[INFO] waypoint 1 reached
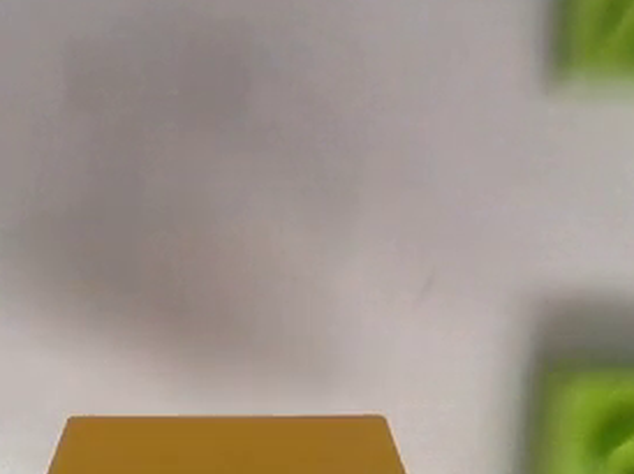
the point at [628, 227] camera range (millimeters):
157
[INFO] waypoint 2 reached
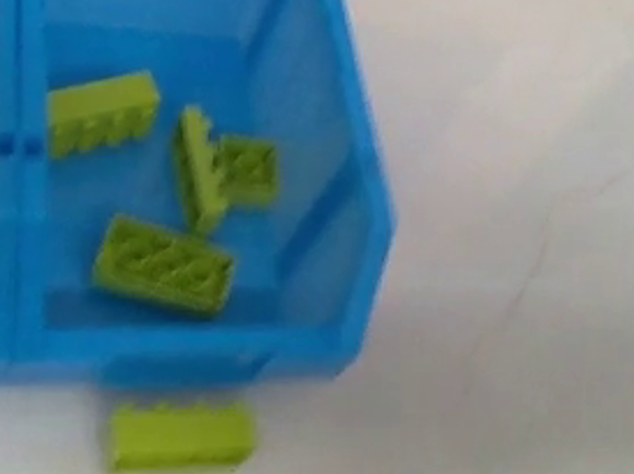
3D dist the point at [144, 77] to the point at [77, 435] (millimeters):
185
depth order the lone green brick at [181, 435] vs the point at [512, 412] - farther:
point at [512, 412]
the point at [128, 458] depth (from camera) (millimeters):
391
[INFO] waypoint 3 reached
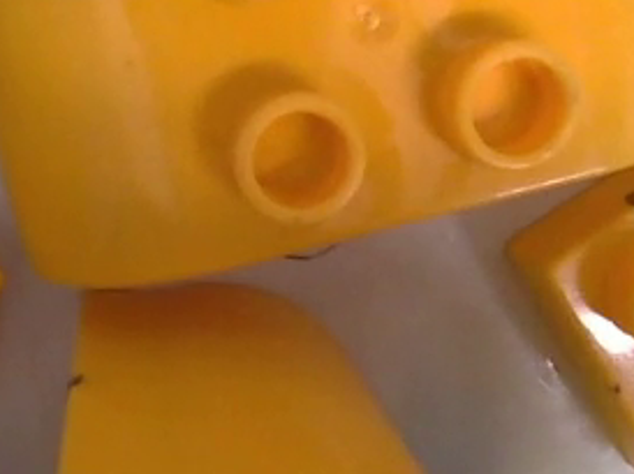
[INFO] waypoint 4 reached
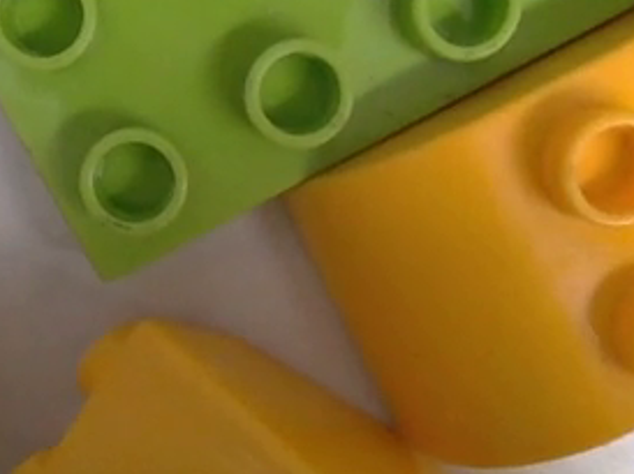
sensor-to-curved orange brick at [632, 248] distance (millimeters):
80
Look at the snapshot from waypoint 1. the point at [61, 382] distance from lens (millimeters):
144
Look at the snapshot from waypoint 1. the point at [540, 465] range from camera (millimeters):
154
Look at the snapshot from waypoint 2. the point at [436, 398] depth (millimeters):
477
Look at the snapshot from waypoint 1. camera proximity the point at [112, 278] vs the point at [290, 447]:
point at [290, 447]
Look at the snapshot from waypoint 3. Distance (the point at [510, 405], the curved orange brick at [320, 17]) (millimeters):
50
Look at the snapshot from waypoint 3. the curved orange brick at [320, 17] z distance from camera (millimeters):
66
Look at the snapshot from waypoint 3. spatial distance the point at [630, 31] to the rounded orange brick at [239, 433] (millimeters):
43
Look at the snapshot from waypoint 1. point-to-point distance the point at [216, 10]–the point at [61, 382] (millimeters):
64
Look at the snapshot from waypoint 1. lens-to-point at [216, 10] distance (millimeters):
139
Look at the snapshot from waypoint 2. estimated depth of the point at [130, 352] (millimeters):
371
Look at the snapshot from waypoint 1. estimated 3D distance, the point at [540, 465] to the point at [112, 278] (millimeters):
76
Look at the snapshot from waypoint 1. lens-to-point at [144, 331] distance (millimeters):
145
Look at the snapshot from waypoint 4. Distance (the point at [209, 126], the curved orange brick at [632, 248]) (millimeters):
38
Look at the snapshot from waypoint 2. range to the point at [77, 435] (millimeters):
402
